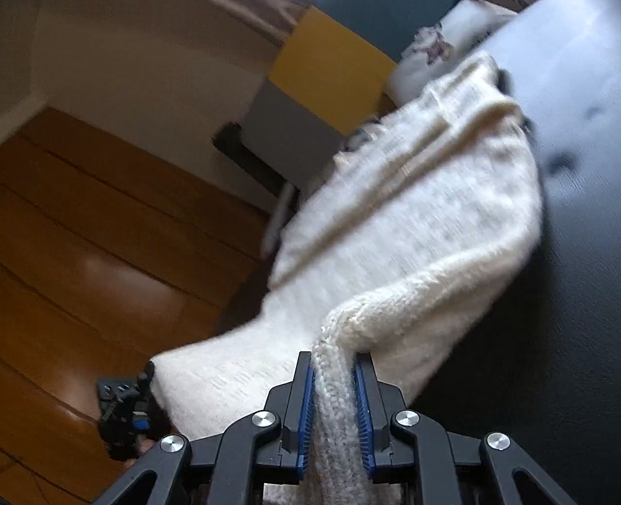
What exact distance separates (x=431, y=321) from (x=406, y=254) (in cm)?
12.5

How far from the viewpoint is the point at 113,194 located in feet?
4.775

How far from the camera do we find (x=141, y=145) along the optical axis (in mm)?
1699

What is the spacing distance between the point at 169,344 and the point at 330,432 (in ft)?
4.484

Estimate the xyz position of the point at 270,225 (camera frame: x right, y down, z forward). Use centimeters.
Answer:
(-17.0, -11.5, 128.5)

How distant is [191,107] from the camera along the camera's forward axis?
58.53 inches

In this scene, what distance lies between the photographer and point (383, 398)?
8.6 cm

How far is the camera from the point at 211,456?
6.2 cm

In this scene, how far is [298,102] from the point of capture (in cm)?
115.1

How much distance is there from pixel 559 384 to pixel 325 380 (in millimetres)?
112

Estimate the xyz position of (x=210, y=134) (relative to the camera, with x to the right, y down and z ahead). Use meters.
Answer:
(-0.582, -0.695, 1.602)

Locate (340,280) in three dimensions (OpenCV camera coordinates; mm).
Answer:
(32, 31, 330)

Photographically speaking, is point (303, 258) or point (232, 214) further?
point (232, 214)

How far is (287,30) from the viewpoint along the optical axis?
1.053 metres

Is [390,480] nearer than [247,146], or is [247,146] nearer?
[390,480]

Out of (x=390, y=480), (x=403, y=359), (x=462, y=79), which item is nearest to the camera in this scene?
(x=390, y=480)

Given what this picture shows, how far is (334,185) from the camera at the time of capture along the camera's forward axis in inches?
18.59

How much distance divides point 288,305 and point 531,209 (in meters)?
0.354

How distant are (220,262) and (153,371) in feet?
4.444

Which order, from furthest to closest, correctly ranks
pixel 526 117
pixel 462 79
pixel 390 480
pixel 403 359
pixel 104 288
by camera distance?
pixel 104 288, pixel 462 79, pixel 526 117, pixel 403 359, pixel 390 480

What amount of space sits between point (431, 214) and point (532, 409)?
17.0 centimetres

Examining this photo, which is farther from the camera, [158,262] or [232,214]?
[232,214]

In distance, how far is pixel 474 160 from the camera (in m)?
0.213
